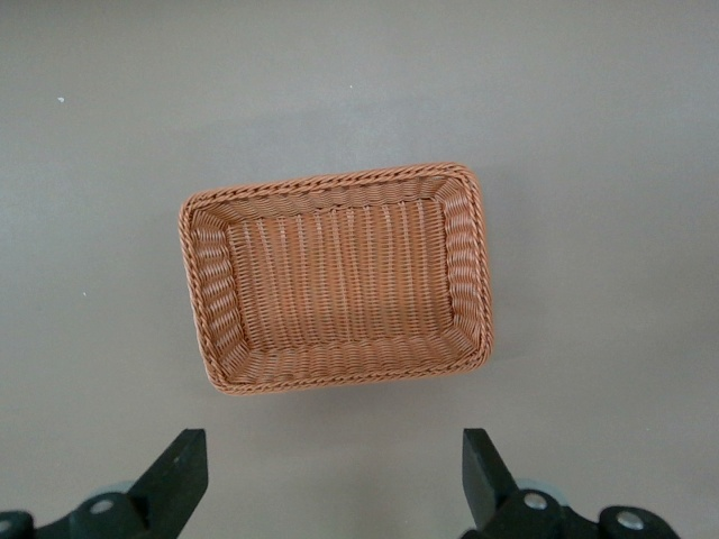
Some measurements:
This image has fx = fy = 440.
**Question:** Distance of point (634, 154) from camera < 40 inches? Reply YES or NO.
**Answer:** YES

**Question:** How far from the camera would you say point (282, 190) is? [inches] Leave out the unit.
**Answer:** 19.2

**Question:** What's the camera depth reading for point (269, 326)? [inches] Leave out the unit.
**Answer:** 22.3

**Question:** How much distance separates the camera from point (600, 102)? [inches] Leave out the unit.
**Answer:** 20.8

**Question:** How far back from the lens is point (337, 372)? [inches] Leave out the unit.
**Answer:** 20.8

